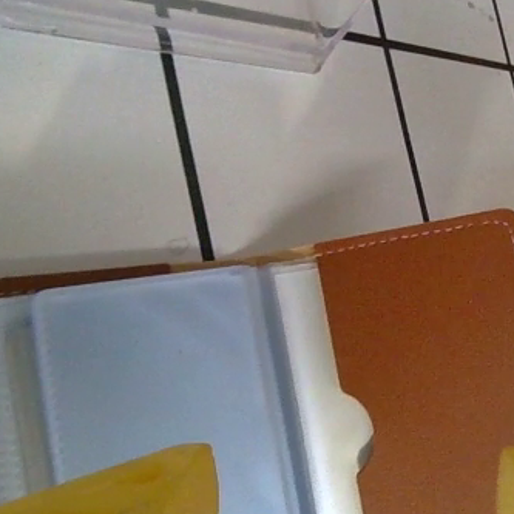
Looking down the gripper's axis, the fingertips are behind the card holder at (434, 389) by 0.064 m.
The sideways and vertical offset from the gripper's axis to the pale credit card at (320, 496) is 0.008 m to the left and 0.054 m down.
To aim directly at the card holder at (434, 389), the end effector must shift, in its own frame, down.
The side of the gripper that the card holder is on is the right.
